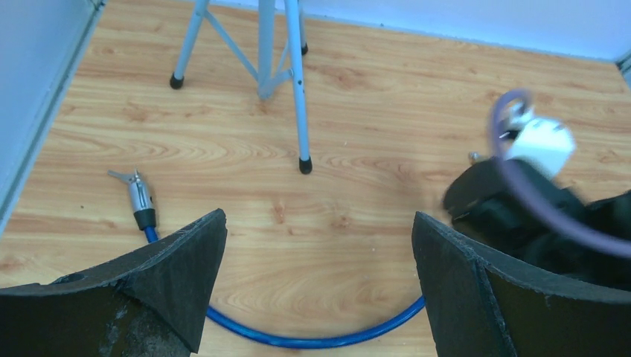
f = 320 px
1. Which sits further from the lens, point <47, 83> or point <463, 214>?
Point <47, 83>.
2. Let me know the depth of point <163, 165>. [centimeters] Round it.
45 cm.
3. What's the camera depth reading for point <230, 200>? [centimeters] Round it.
44 cm.
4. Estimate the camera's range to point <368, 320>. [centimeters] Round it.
40 cm.
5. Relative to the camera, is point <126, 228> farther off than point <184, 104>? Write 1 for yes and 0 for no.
0
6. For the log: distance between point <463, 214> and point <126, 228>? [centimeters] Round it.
39 cm.
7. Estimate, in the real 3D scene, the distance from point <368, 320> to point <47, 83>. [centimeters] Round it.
58 cm.
